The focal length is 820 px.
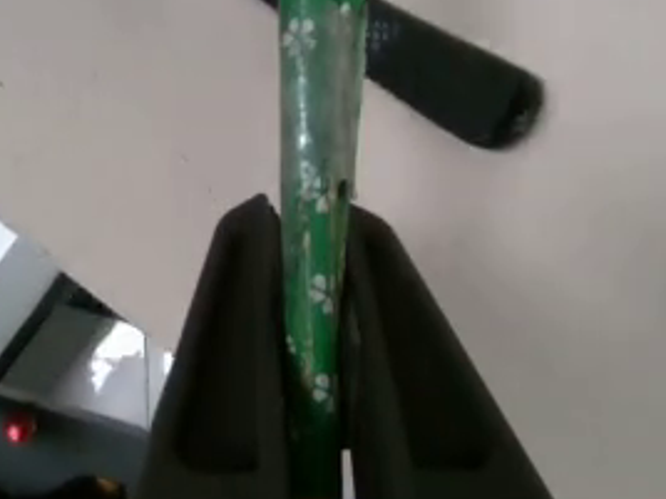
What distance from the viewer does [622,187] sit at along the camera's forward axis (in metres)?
0.187

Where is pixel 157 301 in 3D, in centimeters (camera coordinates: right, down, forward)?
(-4.0, 1.2, 17.9)

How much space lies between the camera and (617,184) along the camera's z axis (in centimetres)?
18.7

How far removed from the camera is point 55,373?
0.716 metres

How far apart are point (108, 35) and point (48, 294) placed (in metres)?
0.446

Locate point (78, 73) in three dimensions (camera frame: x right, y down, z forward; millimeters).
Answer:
(-59, -41, 180)

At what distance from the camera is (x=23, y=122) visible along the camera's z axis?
17.8 cm

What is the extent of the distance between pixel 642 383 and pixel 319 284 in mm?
111

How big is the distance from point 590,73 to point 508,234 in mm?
41

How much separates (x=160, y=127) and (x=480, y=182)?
7.4 centimetres

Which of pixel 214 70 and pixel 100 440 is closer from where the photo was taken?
pixel 214 70

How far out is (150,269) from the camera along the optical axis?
0.179 metres

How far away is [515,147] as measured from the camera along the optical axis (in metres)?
0.186

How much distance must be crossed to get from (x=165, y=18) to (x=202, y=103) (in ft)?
0.071

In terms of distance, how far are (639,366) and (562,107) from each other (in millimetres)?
60

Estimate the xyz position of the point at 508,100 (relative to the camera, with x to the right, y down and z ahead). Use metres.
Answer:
(0.036, -0.031, 0.174)

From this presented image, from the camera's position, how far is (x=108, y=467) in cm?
71.8

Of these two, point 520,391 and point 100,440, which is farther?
point 100,440

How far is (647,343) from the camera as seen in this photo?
7.32 inches

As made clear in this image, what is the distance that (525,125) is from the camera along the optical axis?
18.1 cm
